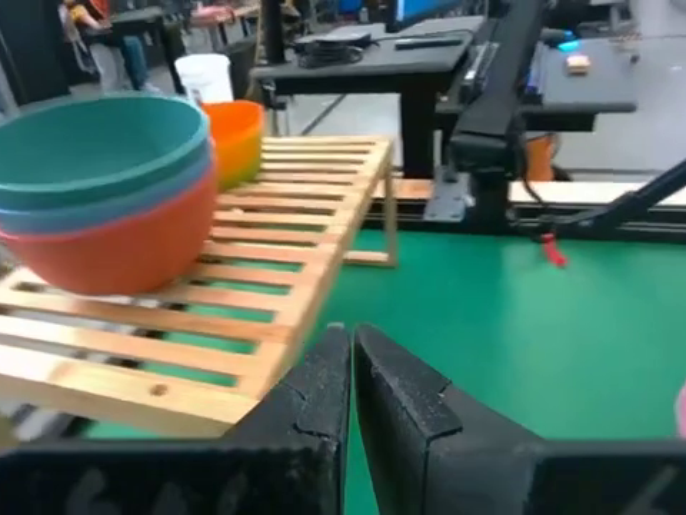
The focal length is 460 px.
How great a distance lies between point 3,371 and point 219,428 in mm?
144

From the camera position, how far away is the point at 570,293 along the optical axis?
0.533m

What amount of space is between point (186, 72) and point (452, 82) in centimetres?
309.0

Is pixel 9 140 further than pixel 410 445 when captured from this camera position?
Yes

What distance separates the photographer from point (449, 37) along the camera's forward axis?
109.8 centimetres

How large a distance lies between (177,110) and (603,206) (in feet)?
1.759

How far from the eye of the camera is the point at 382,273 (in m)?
0.594

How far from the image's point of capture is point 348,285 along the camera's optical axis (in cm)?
58.0

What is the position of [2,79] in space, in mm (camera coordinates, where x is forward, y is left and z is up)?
(4163, 3262, 1704)

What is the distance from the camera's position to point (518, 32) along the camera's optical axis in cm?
58.6

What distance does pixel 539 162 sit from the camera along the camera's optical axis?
2.087 m

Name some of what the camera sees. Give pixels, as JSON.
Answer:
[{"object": "small red-orange bowl", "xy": [229, 132]}]

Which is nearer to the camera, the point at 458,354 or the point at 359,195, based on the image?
the point at 359,195

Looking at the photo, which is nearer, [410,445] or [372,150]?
[410,445]

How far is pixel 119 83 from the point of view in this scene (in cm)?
452.4

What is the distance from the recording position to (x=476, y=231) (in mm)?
651

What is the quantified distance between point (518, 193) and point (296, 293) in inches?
20.26

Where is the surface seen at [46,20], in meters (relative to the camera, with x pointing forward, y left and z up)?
(4.436, 2.997, 2.392)
